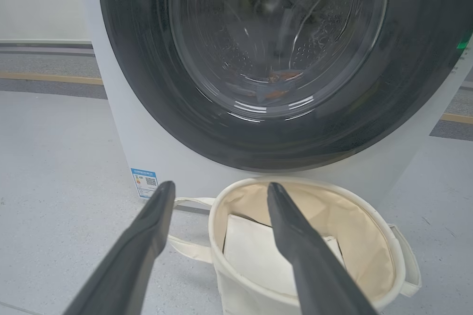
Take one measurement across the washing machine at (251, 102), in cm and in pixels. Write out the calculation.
True size ~ 59.3 cm
Edge pixels: (109, 102), (449, 102)
Apparent size = 449 - 109 = 340 px
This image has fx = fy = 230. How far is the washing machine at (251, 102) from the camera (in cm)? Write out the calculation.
Depth = focal length * true size / apparent size = 230 * 59.3 / 340 = 40.1 cm
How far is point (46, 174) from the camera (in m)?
0.809
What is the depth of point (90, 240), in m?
0.609
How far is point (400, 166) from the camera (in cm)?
43.4
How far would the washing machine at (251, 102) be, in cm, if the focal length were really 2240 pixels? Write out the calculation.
Depth = focal length * true size / apparent size = 2240 * 59.3 / 340 = 390.7 cm
